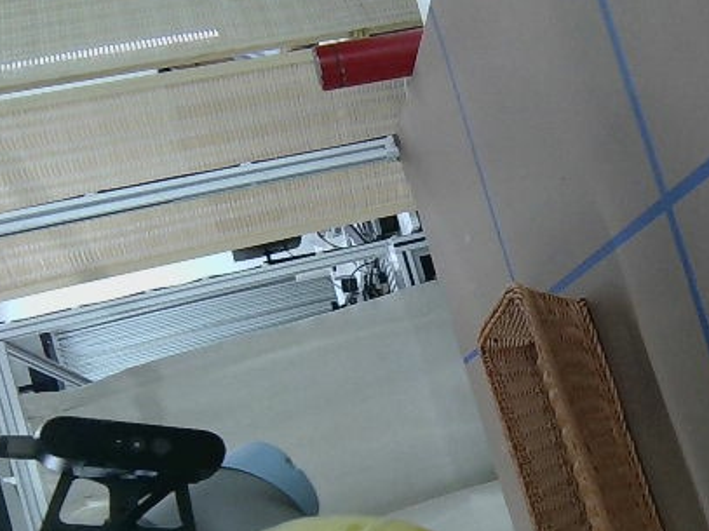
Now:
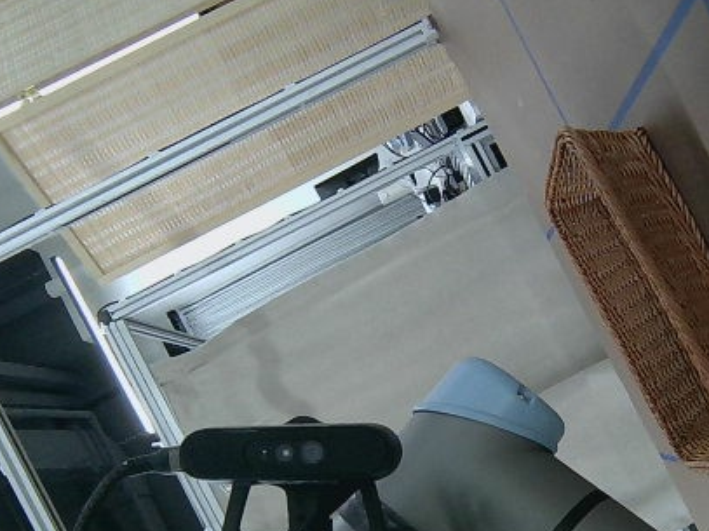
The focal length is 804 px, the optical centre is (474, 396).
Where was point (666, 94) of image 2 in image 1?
[614, 279]
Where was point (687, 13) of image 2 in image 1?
[651, 221]
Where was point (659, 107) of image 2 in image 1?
[605, 287]
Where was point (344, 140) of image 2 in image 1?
[279, 219]
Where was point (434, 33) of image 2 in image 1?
[396, 151]
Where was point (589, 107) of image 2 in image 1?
[538, 266]
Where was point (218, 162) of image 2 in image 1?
[148, 211]
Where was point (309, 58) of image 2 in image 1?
[264, 136]
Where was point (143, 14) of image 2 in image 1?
[107, 54]
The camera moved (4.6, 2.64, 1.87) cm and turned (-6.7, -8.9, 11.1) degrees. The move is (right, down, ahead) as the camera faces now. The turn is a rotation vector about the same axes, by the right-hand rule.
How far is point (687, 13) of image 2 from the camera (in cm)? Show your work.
In image 1: (651, 221)
Lens distortion: small
Corrected for the turn = (651, 221) rotated by (6.7, 8.9, -11.1) degrees = (746, 63)
Shift in x = 746 − 687 = 59 px
Pixels from centre = 746 − 474 = 272 px
Depth = (focal length × move right − pixels from centre × move ahead) ÷ shift = (804 × 4.6 − 272 × 1.87) ÷ 59 = (3698.4 − 508.64) ÷ 59 = 3189.76 ÷ 59 = 54.1 cm
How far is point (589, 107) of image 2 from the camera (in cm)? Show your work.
In image 1: (538, 266)
Lens distortion: small
Corrected for the turn = (538, 266) rotated by (6.7, 8.9, -11.1) degrees = (632, 140)
Shift in x = 632 − 589 = 43 px
Pixels from centre = 632 − 474 = 158 px
Depth = (focal length × move right − pixels from centre × move ahead) ÷ shift = (804 × 4.6 − 158 × 1.87) ÷ 43 = (3698.4 − 295.46) ÷ 43 = 3402.94 ÷ 43 = 79.1 cm
